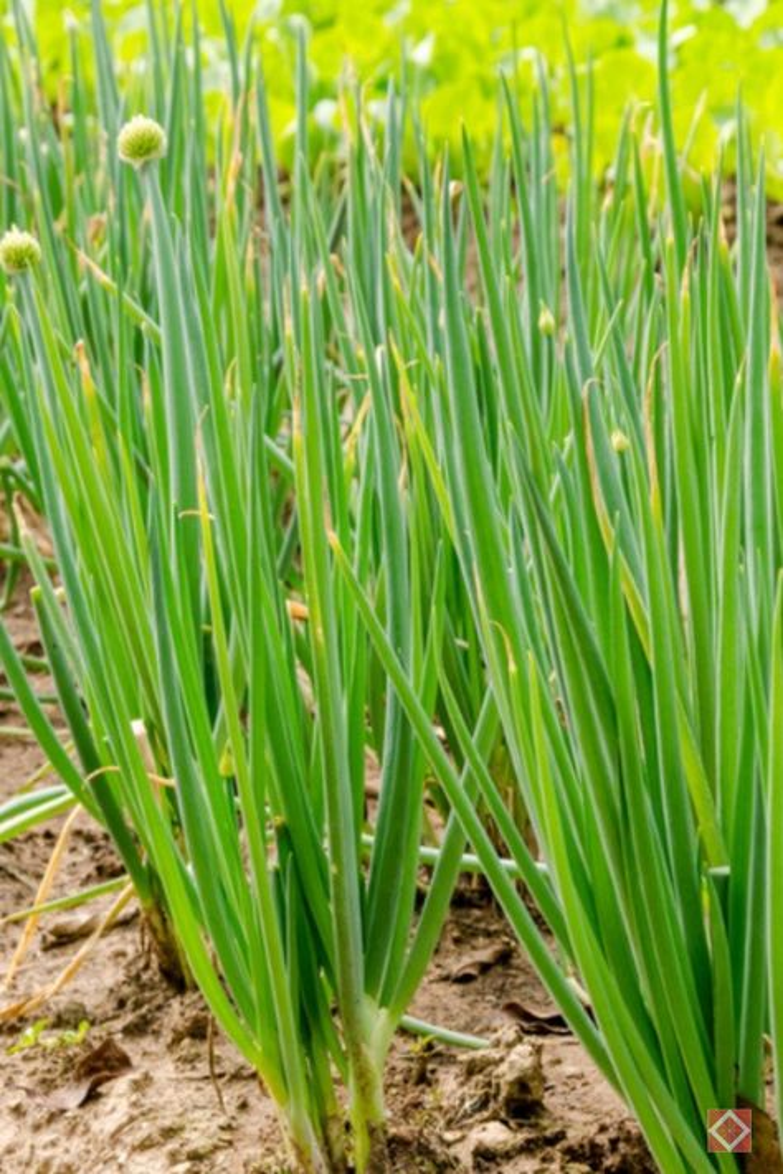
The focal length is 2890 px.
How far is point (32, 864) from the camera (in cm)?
170.4
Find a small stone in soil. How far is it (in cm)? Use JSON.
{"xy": [519, 1080], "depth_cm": 133.1}
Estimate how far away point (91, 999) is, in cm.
153.3
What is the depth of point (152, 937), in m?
1.499
